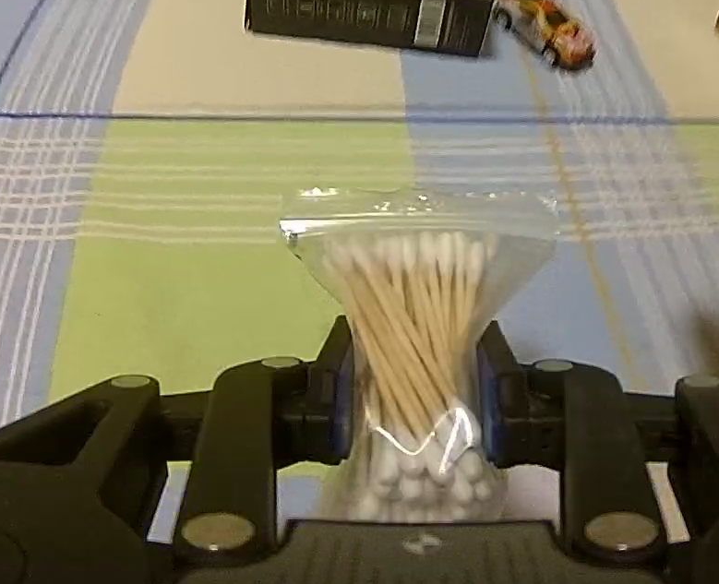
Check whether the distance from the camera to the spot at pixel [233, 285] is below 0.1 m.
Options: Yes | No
No
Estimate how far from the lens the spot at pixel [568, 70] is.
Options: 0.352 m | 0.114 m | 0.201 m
0.352 m
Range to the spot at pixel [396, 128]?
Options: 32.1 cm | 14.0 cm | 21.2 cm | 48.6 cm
32.1 cm
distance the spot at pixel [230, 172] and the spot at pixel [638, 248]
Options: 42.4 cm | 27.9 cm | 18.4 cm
18.4 cm
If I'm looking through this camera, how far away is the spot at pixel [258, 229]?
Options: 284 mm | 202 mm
284 mm
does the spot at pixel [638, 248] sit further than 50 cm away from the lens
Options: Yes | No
No
